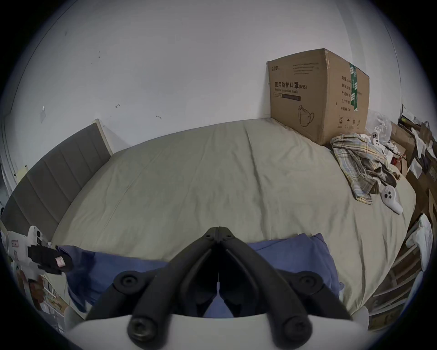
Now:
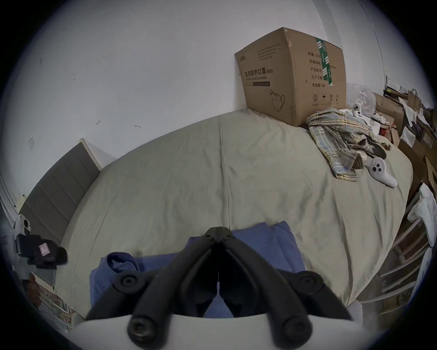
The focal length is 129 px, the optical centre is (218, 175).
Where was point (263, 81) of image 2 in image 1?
[294, 95]
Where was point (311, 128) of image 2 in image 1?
[335, 149]
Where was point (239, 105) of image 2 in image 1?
[263, 114]
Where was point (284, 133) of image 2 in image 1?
[311, 149]
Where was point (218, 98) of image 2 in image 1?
[245, 103]
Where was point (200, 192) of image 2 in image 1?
[235, 197]
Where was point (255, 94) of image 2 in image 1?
[282, 106]
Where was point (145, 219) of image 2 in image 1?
[171, 217]
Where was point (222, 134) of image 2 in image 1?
[250, 140]
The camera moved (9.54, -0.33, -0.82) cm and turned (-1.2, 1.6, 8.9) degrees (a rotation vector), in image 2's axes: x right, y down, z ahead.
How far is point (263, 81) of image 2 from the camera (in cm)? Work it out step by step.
In image 1: (294, 95)
Lens distortion: too large to triangulate
Depth ~ 61.4 cm
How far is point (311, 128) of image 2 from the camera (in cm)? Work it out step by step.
In image 1: (335, 149)
Lens distortion: too large to triangulate
Depth ~ 44.4 cm
